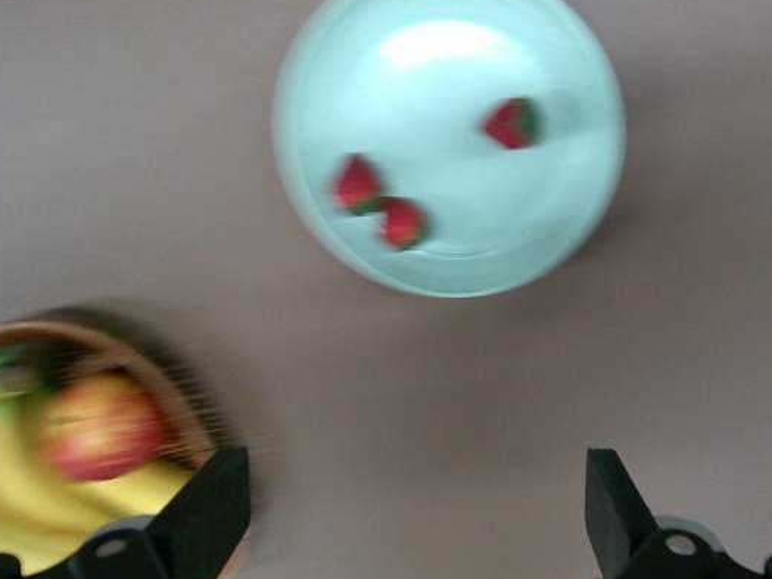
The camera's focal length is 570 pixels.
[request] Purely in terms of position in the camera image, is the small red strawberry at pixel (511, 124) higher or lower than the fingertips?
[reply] higher
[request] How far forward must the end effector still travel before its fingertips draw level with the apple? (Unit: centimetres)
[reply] 21.8
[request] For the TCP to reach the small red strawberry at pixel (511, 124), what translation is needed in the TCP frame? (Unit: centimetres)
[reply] 4.1 right, 11.5 up and 16.5 forward
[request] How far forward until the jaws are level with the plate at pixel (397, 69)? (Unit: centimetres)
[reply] 19.1
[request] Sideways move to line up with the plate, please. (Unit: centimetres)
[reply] 2.5 left
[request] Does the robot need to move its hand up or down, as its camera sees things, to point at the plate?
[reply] up
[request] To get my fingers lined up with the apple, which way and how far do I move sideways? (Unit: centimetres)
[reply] 23.1 left
